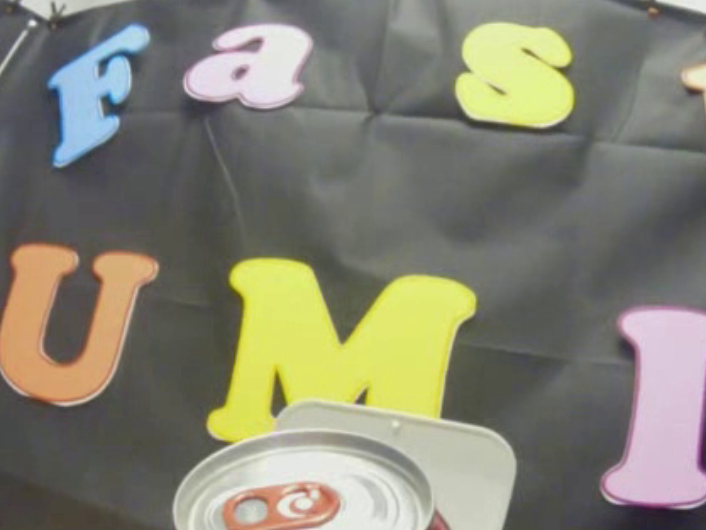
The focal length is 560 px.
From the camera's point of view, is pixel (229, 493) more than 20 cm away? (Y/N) N
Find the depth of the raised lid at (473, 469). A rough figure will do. 36 cm
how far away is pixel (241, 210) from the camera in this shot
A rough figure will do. 83 cm
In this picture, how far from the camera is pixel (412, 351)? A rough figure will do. 71 cm
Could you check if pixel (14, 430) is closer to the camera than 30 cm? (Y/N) N
